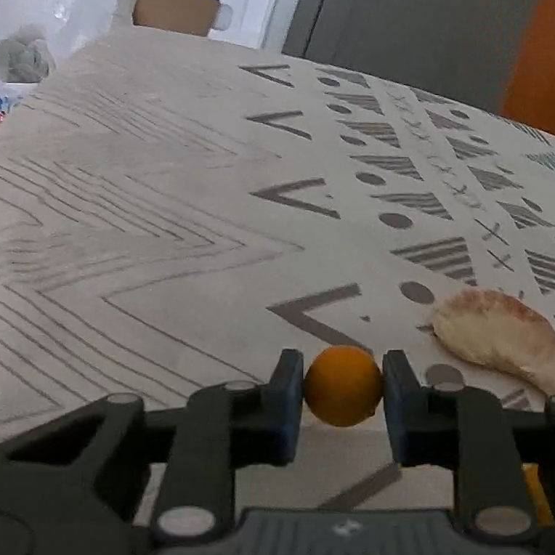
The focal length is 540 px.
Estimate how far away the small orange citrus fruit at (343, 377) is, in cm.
14.5
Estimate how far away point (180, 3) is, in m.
1.44
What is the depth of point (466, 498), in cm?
6.6
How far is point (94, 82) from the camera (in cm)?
31.5
